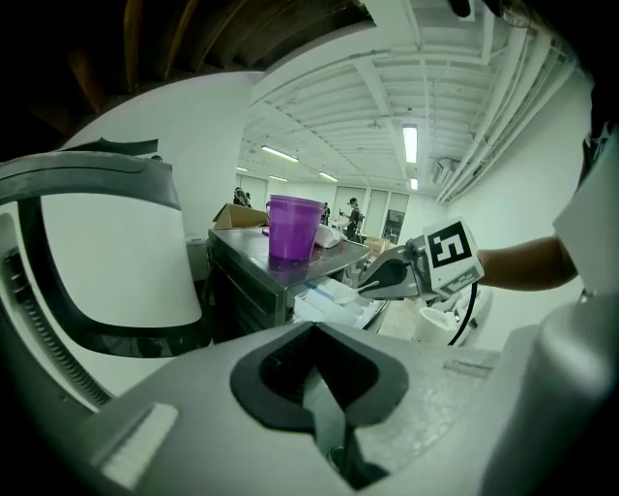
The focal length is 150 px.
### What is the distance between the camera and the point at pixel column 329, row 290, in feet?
Approximately 1.2 ft.

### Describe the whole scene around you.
You are in a white-walled room with exposed pipes and beams on the ceiling and bright strip lights. A purple bucket sits on a dark metal surface near a cardboard box, and an arm on the right reaches in with a gripper device bearing a black-and-white marker. A few people are visible in the background.

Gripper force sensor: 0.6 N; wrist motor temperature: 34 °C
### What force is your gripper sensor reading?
It reads 0.6 N.

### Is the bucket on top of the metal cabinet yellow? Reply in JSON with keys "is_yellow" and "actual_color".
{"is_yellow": false, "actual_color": "purple"}

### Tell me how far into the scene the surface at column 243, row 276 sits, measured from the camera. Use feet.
Roughly 1.2 ft from the viewpoint.

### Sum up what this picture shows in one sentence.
A wide-angle view from your gripper camera shows a purple container on a metal cabinet, with someone's arm and a second gripper to the right in a white room.

